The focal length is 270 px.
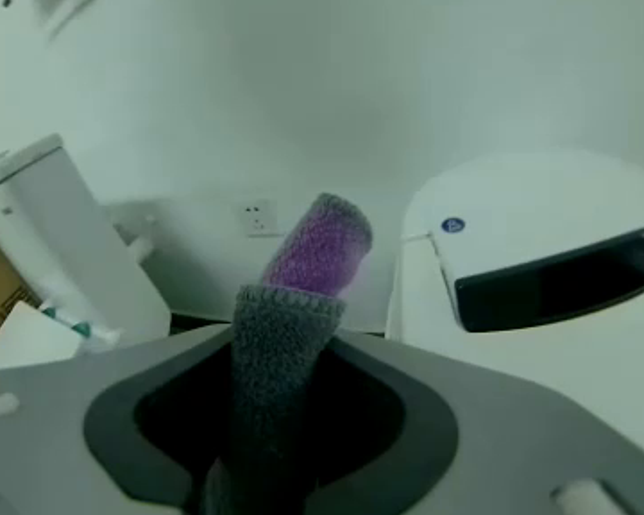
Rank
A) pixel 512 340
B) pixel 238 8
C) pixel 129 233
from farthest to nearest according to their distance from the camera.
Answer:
pixel 129 233 > pixel 238 8 > pixel 512 340

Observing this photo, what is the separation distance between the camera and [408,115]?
331mm

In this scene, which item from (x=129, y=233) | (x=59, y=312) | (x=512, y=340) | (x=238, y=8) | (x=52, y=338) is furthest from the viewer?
(x=129, y=233)

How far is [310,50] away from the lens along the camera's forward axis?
0.283 m

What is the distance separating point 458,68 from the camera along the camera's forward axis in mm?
278

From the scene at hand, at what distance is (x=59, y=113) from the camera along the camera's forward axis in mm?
377

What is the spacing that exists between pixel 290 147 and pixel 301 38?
16.1 centimetres

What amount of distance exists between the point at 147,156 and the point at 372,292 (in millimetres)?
544

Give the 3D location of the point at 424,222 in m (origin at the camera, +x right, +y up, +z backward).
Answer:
(0.106, 0.033, -0.274)

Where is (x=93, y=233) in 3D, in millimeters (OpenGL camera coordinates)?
(-377, 22, -358)

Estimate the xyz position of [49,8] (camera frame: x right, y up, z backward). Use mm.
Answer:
(-512, 446, -205)

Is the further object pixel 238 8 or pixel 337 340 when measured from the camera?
pixel 238 8

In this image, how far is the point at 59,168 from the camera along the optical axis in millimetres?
283

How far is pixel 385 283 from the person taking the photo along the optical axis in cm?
56.9

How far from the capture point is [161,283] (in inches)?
29.64

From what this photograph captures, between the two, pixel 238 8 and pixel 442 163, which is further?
pixel 442 163

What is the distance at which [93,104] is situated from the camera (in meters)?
0.359

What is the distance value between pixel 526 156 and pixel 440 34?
0.217 meters

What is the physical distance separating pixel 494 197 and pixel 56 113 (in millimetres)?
838

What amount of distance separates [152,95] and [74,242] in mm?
281

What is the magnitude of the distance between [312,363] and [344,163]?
13.93 inches

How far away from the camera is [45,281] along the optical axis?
385 millimetres

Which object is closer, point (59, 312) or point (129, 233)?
point (59, 312)
